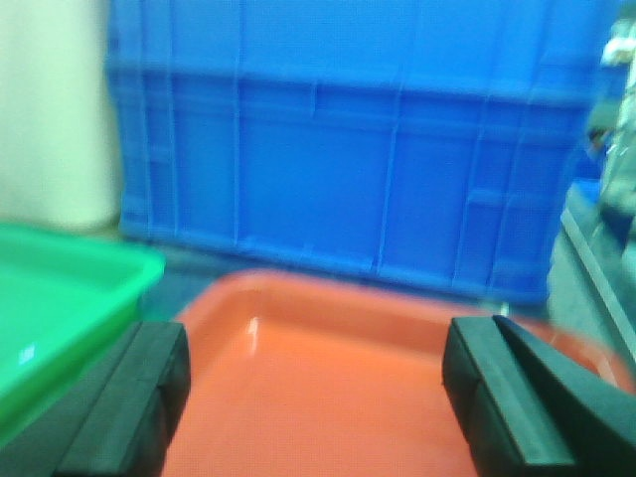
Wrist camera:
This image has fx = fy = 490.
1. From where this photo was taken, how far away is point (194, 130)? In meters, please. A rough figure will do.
0.44 meters
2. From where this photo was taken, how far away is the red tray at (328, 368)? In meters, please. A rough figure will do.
0.31 meters
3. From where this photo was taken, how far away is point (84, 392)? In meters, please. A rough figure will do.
0.09 meters
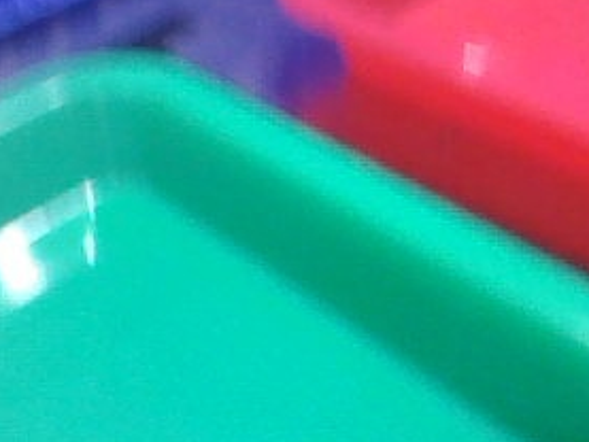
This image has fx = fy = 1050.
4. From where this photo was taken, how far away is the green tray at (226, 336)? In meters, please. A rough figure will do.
0.25 meters
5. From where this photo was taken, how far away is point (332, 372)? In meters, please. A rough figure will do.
0.24 meters
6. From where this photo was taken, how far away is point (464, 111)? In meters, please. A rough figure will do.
0.28 meters
